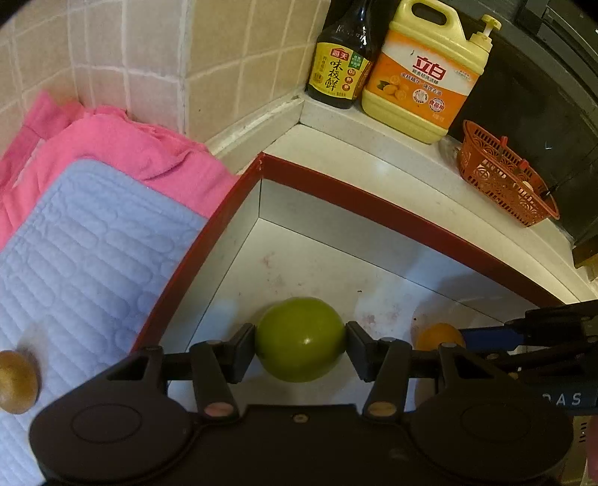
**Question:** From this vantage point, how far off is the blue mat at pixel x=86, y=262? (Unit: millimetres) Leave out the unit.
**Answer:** 174

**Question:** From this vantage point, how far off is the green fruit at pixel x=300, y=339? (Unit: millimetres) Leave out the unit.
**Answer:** 128

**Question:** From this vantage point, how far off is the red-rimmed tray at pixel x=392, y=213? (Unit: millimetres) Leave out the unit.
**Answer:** 173

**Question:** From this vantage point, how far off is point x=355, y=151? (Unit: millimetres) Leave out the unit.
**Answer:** 395

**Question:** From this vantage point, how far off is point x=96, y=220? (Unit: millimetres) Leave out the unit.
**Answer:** 191

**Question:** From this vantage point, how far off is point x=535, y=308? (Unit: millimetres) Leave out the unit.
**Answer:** 180

